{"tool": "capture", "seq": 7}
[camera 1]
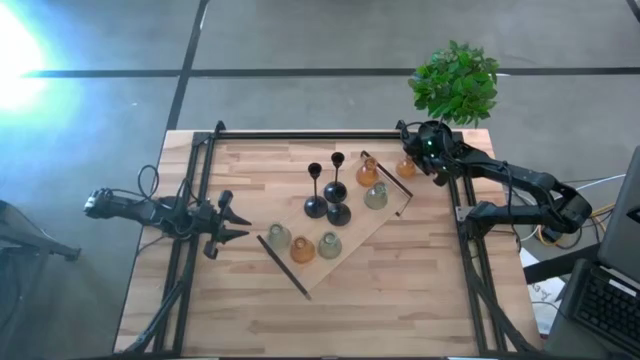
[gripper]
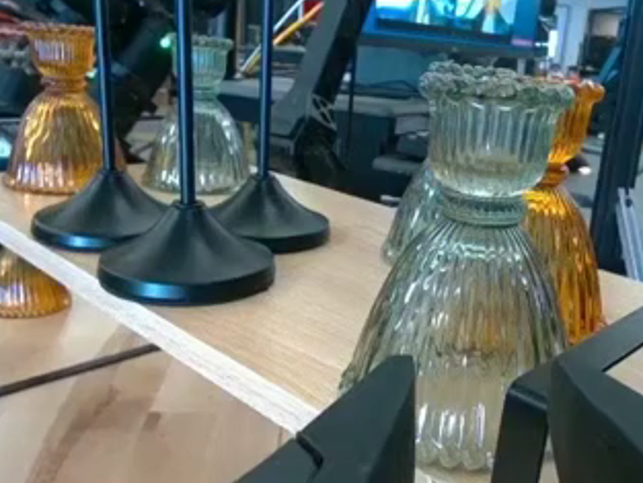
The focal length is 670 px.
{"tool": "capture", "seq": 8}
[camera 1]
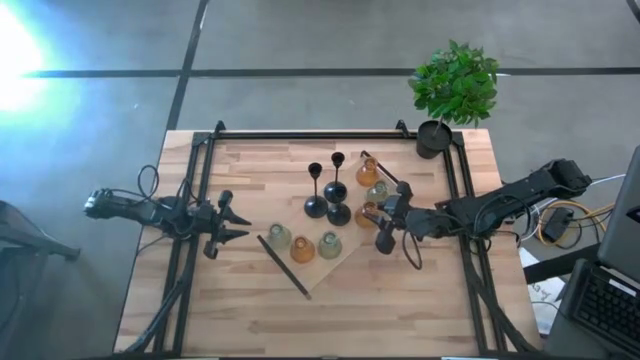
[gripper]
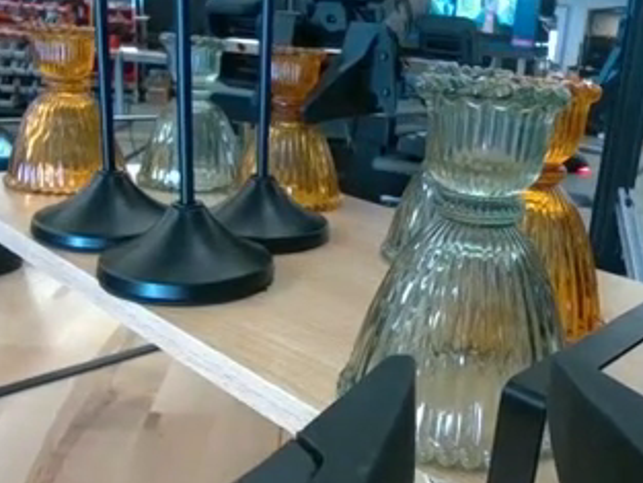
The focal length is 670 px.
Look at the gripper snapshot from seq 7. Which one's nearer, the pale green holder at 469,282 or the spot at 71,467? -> When the pale green holder at 469,282 and the spot at 71,467 are compared by distance to the camera, the closer is the pale green holder at 469,282.
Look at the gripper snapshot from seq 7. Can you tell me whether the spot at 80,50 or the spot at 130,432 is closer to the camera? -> Out of the spot at 80,50 and the spot at 130,432, closest to the camera is the spot at 80,50.
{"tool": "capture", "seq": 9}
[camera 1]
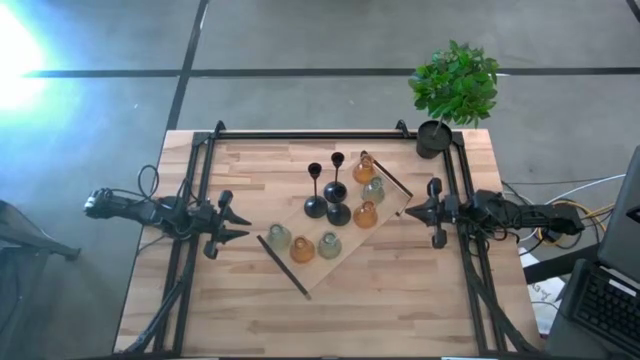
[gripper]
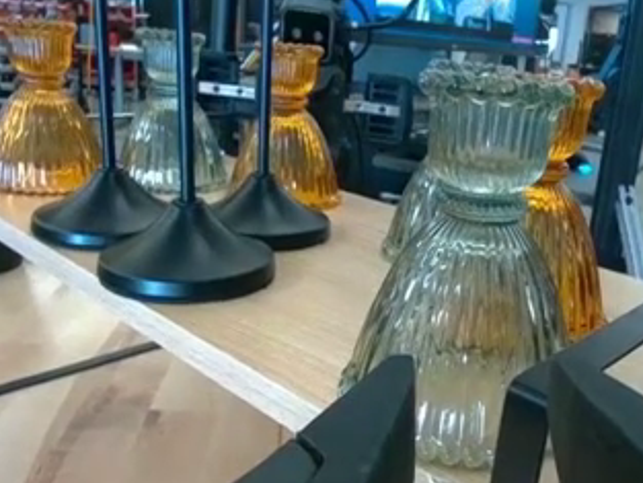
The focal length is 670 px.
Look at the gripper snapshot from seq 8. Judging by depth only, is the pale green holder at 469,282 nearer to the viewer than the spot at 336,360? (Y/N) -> Y.
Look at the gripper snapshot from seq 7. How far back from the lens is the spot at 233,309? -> The spot at 233,309 lies at roughly 0.250 m from the camera.
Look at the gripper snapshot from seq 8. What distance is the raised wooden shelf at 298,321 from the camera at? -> Seen from the camera, the raised wooden shelf at 298,321 lies at a depth of 0.240 m.
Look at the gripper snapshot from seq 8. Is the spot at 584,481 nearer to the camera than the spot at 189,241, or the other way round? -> The nearer to the camera, of the spot at 189,241 and the spot at 584,481, is the spot at 584,481.
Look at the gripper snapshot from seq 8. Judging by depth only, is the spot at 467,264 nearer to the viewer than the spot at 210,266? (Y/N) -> Y.
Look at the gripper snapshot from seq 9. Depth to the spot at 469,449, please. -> The estimated depth of the spot at 469,449 from the camera is 0.147 m.
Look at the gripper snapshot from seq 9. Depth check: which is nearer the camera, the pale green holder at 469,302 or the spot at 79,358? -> From the camera's viewpoint, the closer of the pale green holder at 469,302 and the spot at 79,358 is the pale green holder at 469,302.
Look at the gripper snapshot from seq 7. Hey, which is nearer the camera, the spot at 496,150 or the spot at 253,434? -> Of the spot at 496,150 and the spot at 253,434, the lower depth value goes to the spot at 496,150.
